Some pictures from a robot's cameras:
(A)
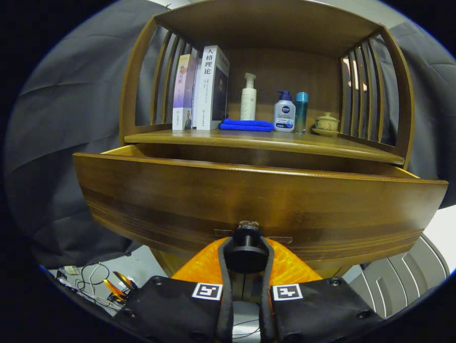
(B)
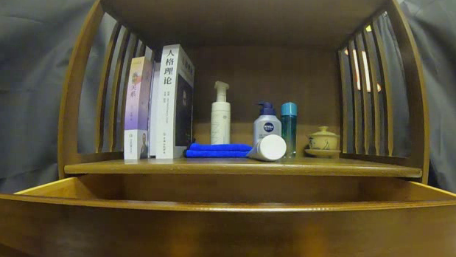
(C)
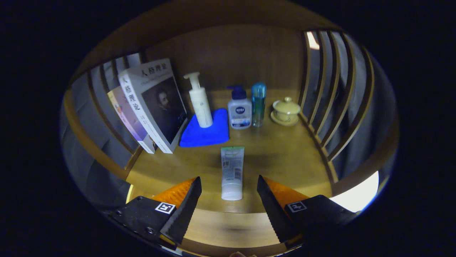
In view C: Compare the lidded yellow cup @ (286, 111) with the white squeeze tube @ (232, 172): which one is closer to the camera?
white squeeze tube
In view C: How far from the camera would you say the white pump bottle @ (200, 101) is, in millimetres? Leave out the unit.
280
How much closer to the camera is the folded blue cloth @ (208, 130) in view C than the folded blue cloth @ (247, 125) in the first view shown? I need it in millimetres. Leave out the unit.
95
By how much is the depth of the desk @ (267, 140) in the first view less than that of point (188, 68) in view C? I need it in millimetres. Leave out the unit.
50
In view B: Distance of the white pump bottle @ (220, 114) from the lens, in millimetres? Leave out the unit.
547
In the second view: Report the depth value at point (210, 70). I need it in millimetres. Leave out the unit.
671
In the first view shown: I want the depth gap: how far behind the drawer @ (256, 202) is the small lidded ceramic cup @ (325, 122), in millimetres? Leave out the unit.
268
